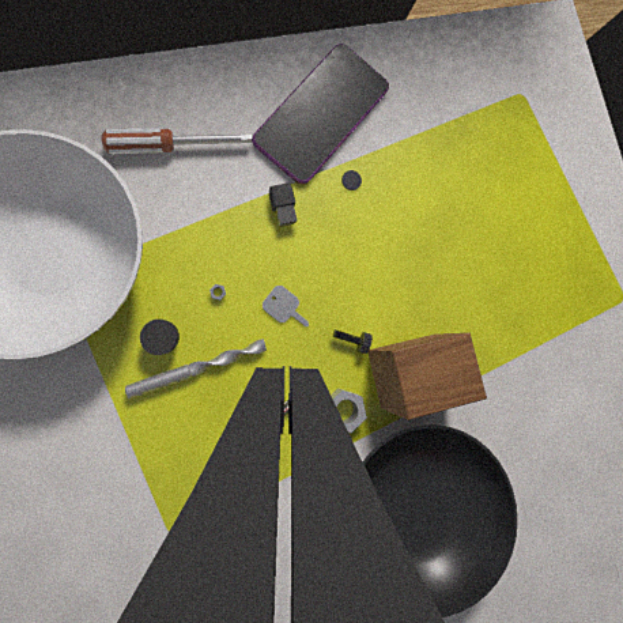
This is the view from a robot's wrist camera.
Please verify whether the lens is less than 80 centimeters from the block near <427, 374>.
Yes.
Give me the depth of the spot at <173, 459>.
39.2 centimeters.
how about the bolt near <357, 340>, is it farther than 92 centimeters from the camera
No.
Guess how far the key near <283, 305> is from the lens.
41.4 centimeters.
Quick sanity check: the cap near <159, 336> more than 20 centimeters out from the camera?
Yes.
